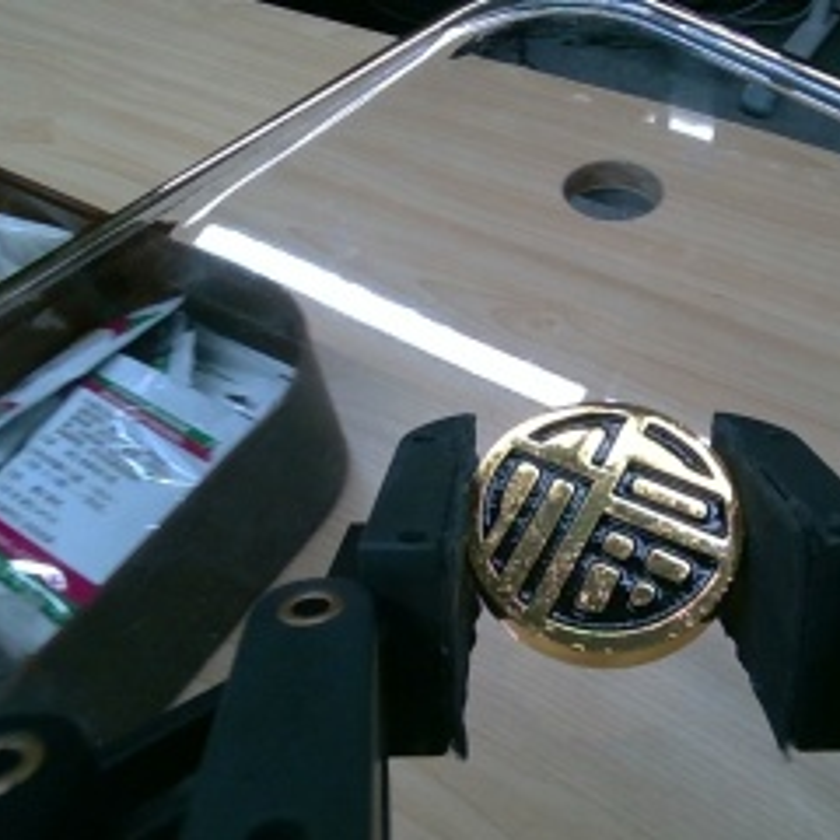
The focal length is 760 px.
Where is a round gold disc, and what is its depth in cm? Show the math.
Pixel: (603, 544)
Edges: (603, 404), (603, 663)
Span in the image = 663 − 404 = 259 px
Actual span ≈ 3.1 cm
Distance = focal length × actual span / span in the image = 760 × 3.1 / 259 = 9.1 cm
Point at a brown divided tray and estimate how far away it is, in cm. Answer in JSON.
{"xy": [124, 656], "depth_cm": 20.1}
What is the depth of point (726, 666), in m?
0.235
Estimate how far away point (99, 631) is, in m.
0.190
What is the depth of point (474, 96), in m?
0.439
